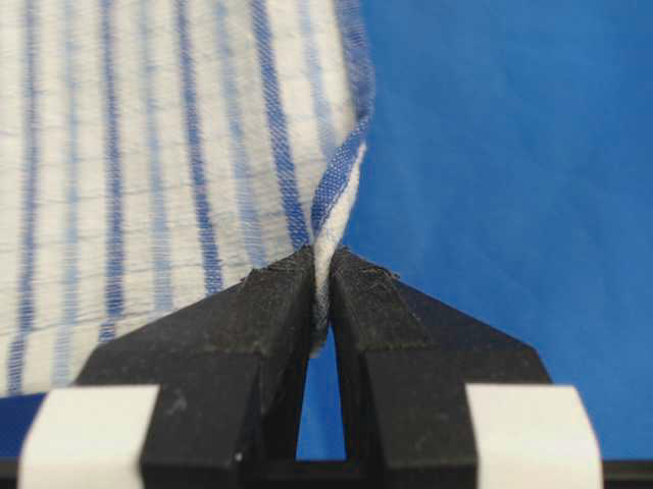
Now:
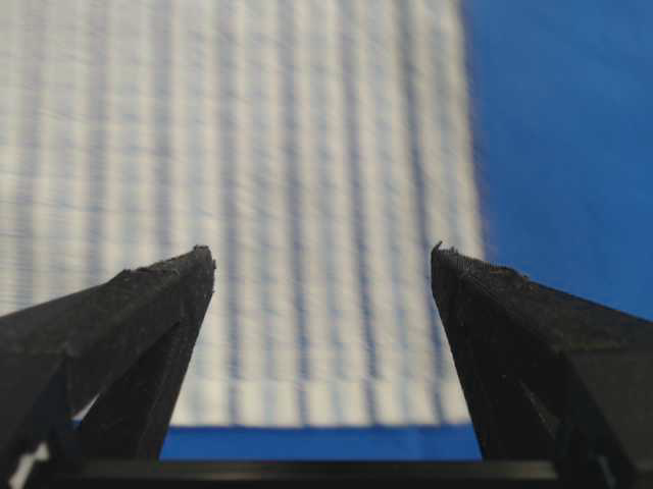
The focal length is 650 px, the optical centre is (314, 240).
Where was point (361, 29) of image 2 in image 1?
out of view
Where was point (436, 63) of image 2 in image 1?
out of view
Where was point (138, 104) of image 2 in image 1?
out of view
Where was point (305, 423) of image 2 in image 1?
hidden
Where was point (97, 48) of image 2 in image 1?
out of view
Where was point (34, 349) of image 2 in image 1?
on the gripper
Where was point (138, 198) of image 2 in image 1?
out of view
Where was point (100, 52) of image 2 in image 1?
out of view
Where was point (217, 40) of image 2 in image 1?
out of view
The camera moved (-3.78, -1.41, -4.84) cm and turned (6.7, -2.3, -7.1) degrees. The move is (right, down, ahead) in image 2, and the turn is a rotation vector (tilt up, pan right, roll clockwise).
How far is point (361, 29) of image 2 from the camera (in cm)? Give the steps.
Match in image 1: out of view, so can't triangulate
Depth by eye: about 28.2 cm
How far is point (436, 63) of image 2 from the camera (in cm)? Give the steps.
Match in image 1: out of view, so can't triangulate
Depth by eye: about 28.2 cm
